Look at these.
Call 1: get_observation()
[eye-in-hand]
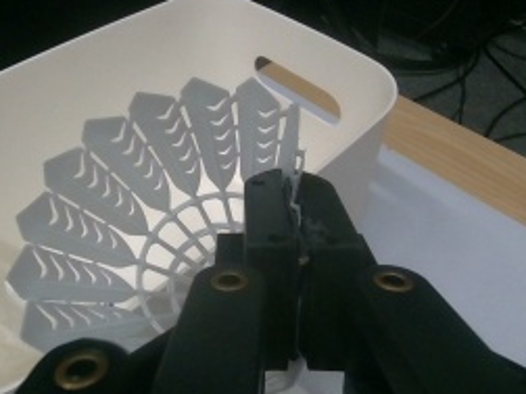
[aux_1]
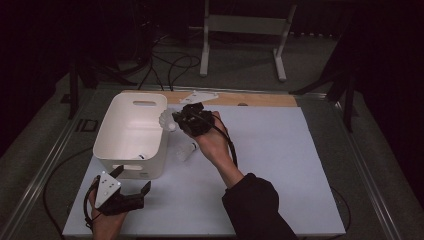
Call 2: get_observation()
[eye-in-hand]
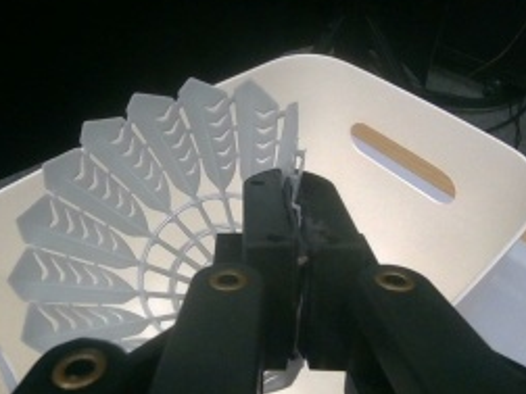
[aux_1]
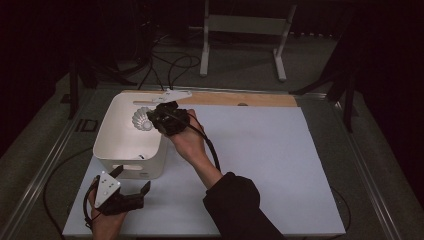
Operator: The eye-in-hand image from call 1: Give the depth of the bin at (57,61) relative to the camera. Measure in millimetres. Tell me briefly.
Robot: Around 276 mm.
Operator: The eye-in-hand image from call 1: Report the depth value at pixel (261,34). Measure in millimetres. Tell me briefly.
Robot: 312 mm or so.
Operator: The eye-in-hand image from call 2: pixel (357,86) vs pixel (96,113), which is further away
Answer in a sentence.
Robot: The more distant is pixel (96,113).
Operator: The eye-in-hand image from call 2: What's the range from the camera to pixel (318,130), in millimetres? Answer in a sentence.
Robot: It's 337 mm away.
